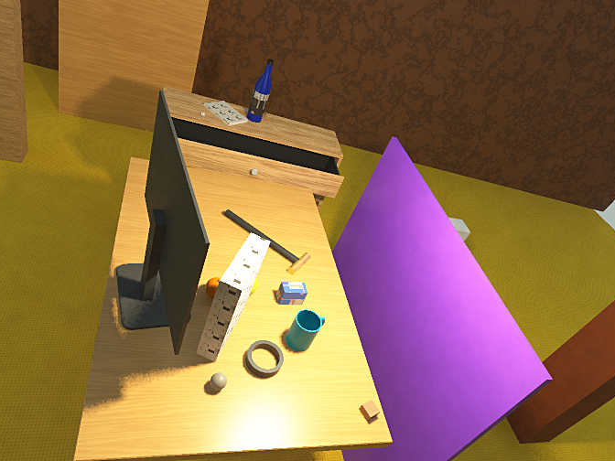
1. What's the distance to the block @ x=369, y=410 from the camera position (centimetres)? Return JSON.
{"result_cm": 112.0}
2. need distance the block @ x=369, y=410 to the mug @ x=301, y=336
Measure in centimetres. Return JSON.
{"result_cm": 25.5}
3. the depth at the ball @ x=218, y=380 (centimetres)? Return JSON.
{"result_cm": 102.5}
